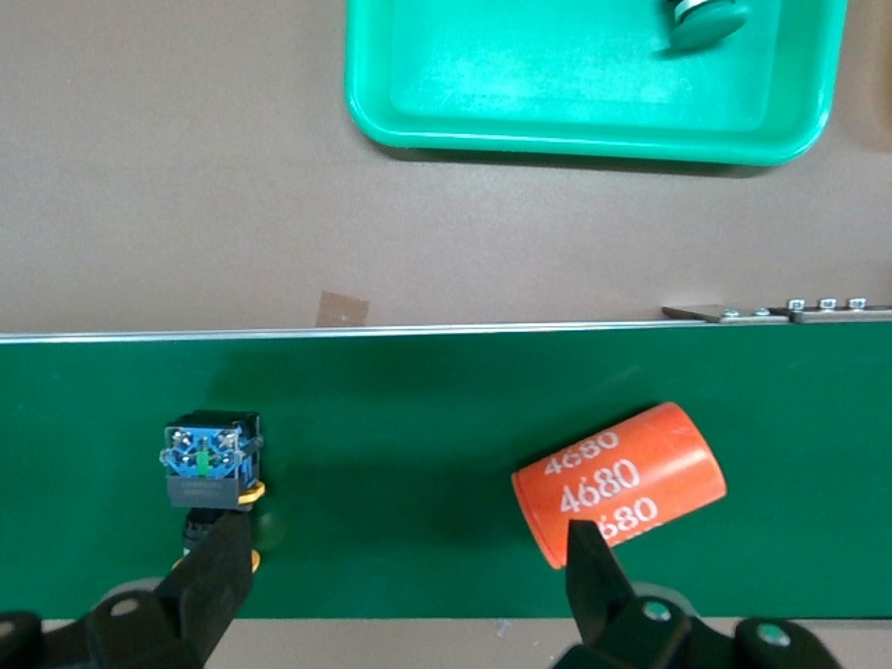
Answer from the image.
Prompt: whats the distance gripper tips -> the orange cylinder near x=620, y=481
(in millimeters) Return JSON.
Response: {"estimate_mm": 107}

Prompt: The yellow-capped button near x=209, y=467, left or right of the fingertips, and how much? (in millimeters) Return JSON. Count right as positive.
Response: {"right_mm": -97}

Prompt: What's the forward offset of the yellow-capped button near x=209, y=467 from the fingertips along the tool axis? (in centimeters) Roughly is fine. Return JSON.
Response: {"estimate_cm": 8}

